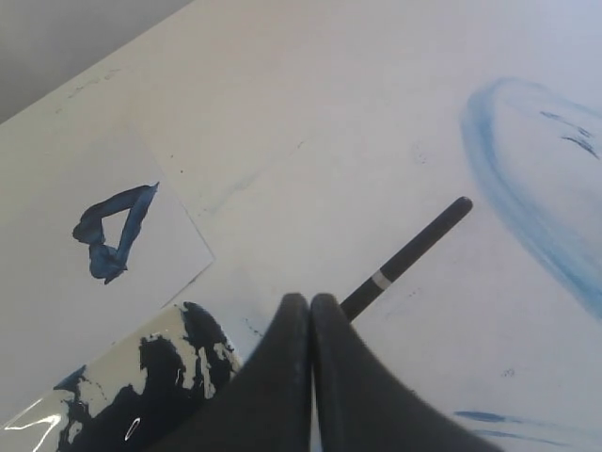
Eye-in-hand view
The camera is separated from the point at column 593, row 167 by 24.9 centimetres.
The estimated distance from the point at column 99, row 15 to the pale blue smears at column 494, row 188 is 50.5 centimetres.
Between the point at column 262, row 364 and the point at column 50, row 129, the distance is 51.5 centimetres.
